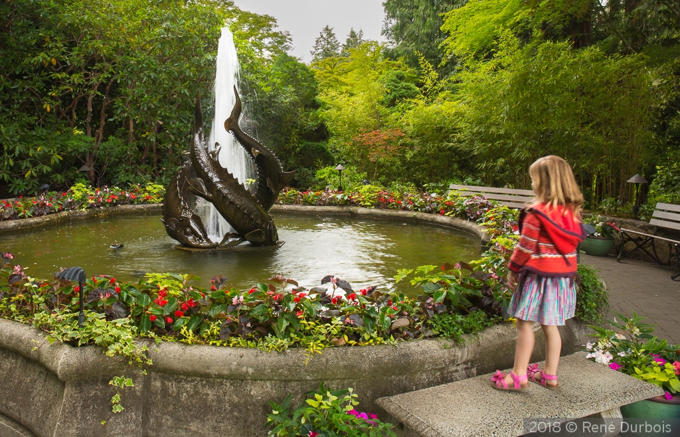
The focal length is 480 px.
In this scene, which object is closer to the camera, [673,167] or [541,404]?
[541,404]

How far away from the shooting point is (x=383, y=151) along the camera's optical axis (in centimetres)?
1443

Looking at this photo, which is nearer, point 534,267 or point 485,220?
point 534,267

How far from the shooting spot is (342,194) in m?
10.2

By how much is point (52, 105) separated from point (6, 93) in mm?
1053

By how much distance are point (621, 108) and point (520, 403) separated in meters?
7.46

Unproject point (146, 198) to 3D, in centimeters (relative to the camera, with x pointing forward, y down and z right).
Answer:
(1079, -44, -439)

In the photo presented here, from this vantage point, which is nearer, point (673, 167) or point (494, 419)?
point (494, 419)

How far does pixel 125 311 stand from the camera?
3.08 meters

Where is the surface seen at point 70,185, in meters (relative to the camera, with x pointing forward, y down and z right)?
(13.91, -0.96, -7.88)

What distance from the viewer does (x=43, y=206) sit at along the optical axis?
27.3 feet

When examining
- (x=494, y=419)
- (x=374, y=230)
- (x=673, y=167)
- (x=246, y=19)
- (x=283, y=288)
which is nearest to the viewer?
(x=494, y=419)

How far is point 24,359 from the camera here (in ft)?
9.97

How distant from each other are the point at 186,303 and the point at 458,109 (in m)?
11.8

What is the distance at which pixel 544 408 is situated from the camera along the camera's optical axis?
8.75 feet

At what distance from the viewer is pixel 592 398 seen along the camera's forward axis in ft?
9.25

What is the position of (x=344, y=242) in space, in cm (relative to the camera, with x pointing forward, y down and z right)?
(691, 35, 6)

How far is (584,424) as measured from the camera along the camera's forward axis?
2920 mm

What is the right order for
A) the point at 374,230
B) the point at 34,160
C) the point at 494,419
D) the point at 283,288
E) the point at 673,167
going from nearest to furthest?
the point at 494,419 → the point at 283,288 → the point at 374,230 → the point at 673,167 → the point at 34,160

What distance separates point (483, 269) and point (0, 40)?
13.9 m

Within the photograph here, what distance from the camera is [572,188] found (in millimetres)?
2795

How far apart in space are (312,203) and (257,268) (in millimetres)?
5179

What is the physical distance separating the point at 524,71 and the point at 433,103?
6.69m
